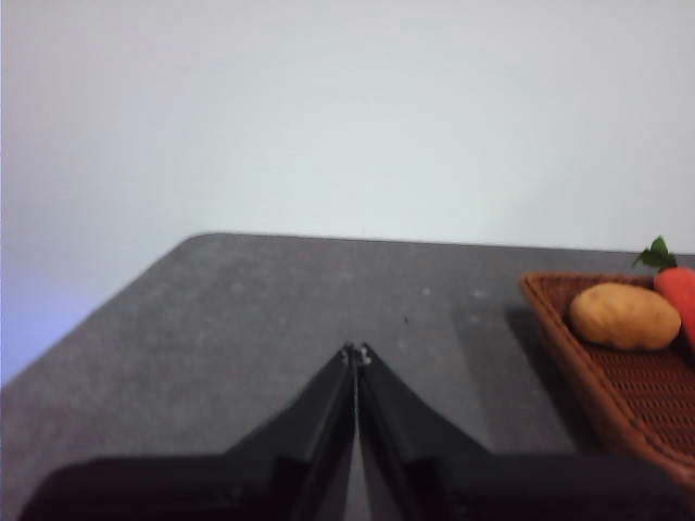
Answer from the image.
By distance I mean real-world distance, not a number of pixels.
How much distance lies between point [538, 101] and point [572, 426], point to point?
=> Somewhere around 48.2 centimeters.
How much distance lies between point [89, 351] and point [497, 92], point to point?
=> Somewhere around 60.0 centimeters.
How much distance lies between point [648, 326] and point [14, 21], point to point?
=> Somewhere around 86.2 centimeters.
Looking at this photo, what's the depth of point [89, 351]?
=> Maybe 45.9 centimeters.
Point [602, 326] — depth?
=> Looks like 45.7 centimeters.
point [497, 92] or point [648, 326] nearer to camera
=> Point [648, 326].
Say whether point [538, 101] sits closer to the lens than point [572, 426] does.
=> no
